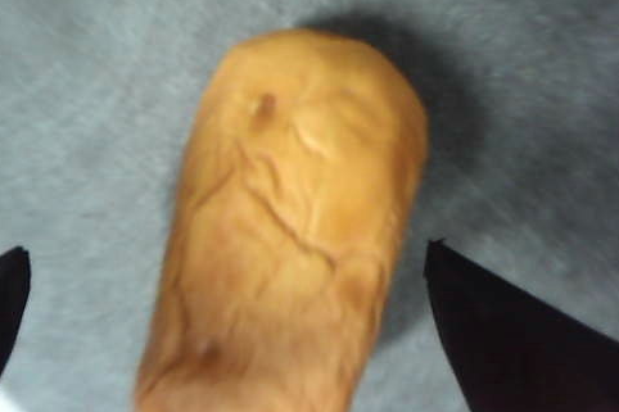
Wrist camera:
The gripper tips — how far from the potato at (288, 230)? Give it in inches. Roughly is fine. Number only.
1
